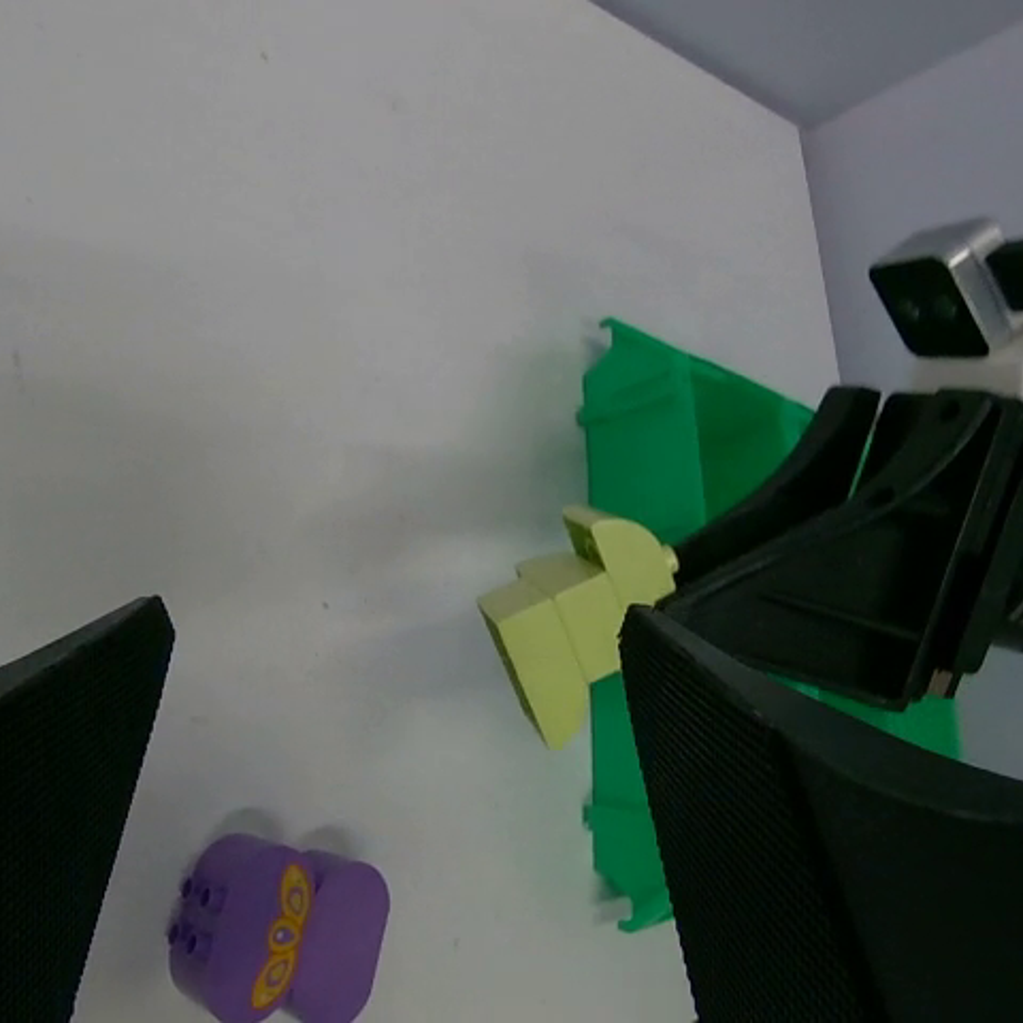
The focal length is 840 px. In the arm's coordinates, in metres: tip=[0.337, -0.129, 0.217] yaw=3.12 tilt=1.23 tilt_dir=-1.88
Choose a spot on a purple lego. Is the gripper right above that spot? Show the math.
Purple lego: pixel (278, 928)
Spot straight below the gripper: (53, 667)
Error right in the image ≈ 0.083 m
Error up in the image ≈ -0.093 m
Image right, in the arm's axes = (cos(yaw), sin(yaw)) = (cos(3.12), sin(3.12)) = (-1.000, 0.022)
Image up, in the arm's axes = (-sin(yaw), cos(yaw)) = (-0.022, -1.000)
Move = error right × image right + error up × image up = 0.083 × (-1.000, 0.022) + (-0.093) × (-0.022, -1.000) = (-0.081, 0.095) m
New position = tip + move = (0.337, -0.129) + (-0.081, 0.095) = (0.256, -0.034) m
Distance to move = √((-0.081)² + 0.095²) = 0.125 m
Lined up (within 0.02 m)? 0.125 ≥ 0.02, so no
